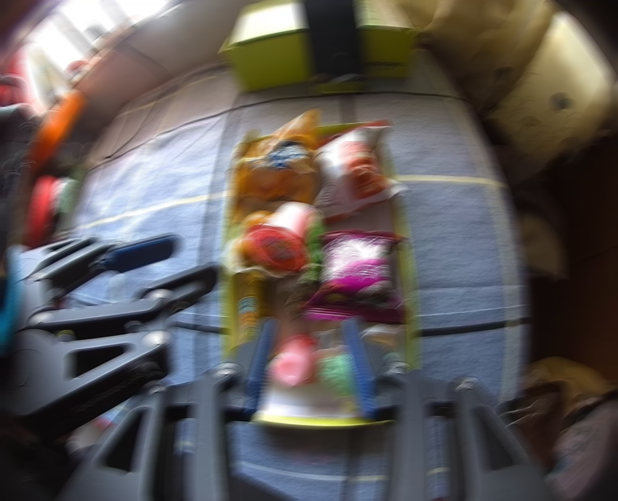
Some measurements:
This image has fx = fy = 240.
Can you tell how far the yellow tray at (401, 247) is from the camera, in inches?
7.3 inches
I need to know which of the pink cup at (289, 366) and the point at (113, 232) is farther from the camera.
the point at (113, 232)
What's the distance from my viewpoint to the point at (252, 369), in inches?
3.1 inches
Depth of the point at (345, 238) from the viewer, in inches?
6.4 inches
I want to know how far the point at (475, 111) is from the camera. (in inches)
15.4 inches
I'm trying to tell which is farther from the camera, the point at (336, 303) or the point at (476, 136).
the point at (476, 136)
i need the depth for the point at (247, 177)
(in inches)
7.9 inches
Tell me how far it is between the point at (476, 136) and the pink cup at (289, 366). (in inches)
13.5 inches
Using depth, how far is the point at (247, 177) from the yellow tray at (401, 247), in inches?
5.8 inches
